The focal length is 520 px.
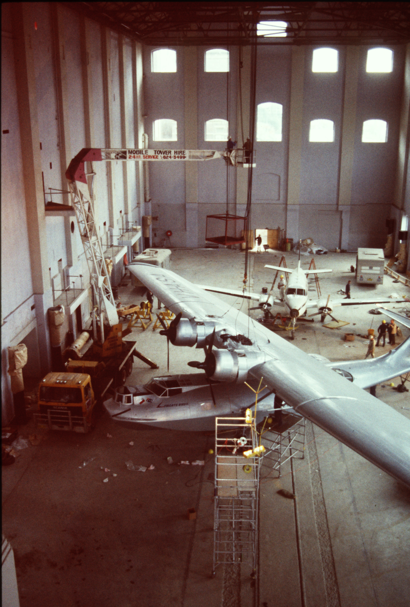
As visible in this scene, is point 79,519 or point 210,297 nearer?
point 79,519

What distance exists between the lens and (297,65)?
1576 inches

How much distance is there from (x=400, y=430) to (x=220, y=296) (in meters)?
20.5

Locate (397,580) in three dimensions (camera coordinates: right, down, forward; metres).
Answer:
(4.39, 6.31, 11.91)

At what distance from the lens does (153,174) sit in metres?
43.7

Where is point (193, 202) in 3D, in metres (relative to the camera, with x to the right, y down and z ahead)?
(-0.95, -8.42, 43.72)

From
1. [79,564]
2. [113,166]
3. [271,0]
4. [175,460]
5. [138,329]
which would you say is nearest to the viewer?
[79,564]

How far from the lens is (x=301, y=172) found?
42.5m

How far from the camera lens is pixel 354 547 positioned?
42.4 ft

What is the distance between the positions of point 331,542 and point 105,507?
5993mm

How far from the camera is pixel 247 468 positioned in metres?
13.3

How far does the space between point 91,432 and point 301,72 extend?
33.5 metres

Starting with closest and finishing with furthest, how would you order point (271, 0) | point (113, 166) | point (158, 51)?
point (271, 0) → point (113, 166) → point (158, 51)

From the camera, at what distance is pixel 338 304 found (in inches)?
1091

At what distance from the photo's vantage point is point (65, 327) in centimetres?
2308

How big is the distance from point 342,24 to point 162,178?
18.0m

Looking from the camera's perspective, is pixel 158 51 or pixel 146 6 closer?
pixel 146 6

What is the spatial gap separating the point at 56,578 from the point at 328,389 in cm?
796

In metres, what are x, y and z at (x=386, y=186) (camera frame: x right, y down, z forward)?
(14.69, -9.44, 42.31)

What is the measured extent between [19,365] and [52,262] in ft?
19.8

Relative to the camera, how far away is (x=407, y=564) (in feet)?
40.6

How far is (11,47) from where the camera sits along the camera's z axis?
17.8 metres

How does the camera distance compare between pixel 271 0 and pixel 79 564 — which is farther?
pixel 271 0
